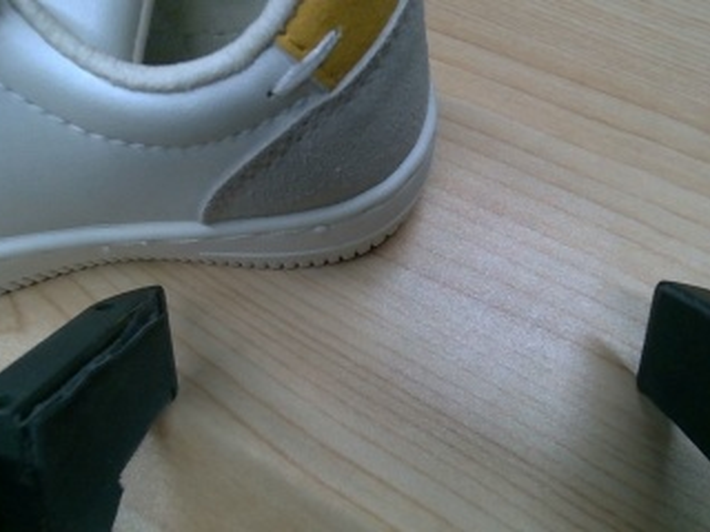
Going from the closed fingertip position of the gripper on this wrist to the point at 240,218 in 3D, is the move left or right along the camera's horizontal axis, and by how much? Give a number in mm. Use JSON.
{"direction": "left", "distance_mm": 32}

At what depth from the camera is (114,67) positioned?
0.201 ft

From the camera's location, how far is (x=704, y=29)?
0.466 ft

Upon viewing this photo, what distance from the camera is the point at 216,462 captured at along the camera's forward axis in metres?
0.092

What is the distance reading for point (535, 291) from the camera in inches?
4.17

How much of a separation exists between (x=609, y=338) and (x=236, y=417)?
7.9 centimetres

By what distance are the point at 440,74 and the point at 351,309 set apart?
0.075m

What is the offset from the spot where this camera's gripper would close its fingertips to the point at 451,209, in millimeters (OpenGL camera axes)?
(12, 20, -4)

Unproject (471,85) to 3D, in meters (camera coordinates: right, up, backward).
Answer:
(0.033, 0.051, -0.134)

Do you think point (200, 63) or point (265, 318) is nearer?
point (200, 63)

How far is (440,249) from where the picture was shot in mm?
111

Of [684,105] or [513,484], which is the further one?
[684,105]

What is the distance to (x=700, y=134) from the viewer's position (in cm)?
12.5

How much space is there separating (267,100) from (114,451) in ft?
0.169

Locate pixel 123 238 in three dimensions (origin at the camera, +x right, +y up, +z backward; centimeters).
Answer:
(-4.3, 0.5, -9.0)

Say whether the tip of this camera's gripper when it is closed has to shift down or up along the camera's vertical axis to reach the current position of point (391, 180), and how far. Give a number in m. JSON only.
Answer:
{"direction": "up", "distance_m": 0.022}

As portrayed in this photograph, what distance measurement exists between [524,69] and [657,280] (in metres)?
0.069

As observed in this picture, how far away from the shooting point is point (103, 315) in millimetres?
70

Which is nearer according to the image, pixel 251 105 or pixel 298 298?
pixel 251 105

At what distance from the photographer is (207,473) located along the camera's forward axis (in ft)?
0.299

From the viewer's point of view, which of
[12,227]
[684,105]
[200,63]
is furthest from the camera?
[684,105]

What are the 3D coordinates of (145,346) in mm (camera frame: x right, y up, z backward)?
(-31, -12, -73)

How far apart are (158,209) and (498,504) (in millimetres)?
80

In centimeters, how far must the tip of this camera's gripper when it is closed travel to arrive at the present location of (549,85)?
7.5

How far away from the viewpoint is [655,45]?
0.140 meters

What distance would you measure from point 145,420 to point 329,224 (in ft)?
0.147

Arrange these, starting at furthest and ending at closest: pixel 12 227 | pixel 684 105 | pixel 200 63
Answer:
1. pixel 684 105
2. pixel 12 227
3. pixel 200 63
